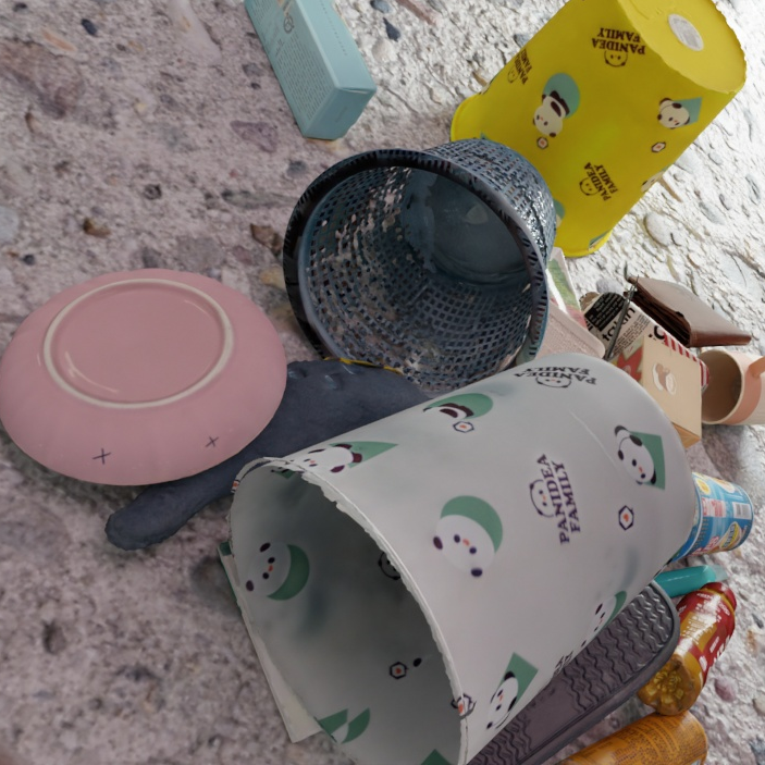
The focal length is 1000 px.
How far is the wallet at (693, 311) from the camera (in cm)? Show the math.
Opposite edges: (630, 276), (727, 346)
True span: about 13.6 cm
Span in pixels = sqrt((727 - 630)^2 + (346 - 276)^2) = 120 px
Distance = focal length * true span / span in pixels = 1000 * 13.6 / 120 = 113.3 cm
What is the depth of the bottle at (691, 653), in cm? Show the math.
Opposite edges: (721, 582), (662, 714)
True span: about 13.0 cm
Span in pixels = sqrt((721 - 662)^2 + (714 - 582)^2) = 145 px
Distance = focal length * true span / span in pixels = 1000 * 13.0 / 145 = 89.7 cm
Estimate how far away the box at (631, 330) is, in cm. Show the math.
Opposite edges: (586, 294), (701, 388)
True span: about 15.9 cm
Span in pixels = sqrt((701 - 586)^2 + (388 - 294)^2) = 149 px
Distance = focal length * true span / span in pixels = 1000 * 15.9 / 149 = 106.7 cm
